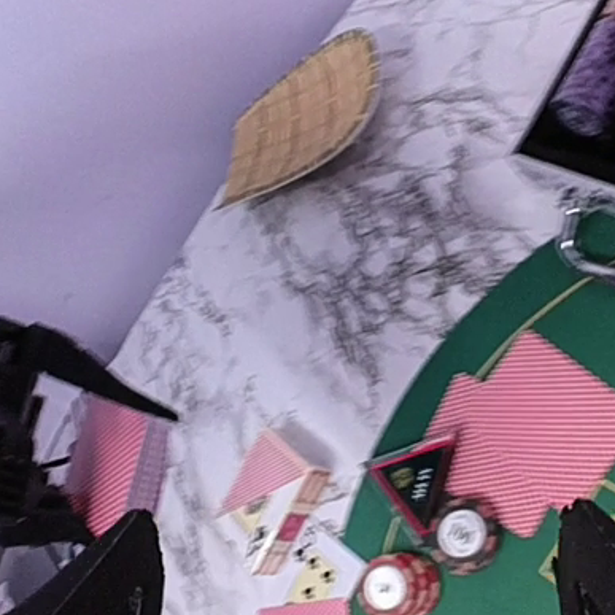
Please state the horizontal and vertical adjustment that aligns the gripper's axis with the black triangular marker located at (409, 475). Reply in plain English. In the end effector's frame, pointing the fingers straight at the black triangular marker located at (409, 475) calls for a shift of 3.1 cm right and 15.6 cm down.
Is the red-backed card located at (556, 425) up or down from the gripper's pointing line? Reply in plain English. In the gripper's own frame, the vertical direction toward the red-backed card located at (556, 425) is down.
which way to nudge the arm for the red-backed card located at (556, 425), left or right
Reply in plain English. Relative to the gripper, the red-backed card located at (556, 425) is on the right.
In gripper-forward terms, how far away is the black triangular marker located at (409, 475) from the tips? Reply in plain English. Ignoring sideways offset, the black triangular marker located at (409, 475) is ahead of the fingertips along the approach axis by 15.8 cm.
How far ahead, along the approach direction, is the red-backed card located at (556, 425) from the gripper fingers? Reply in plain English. To be level with the red-backed card located at (556, 425), the gripper must still advance 13.9 cm.
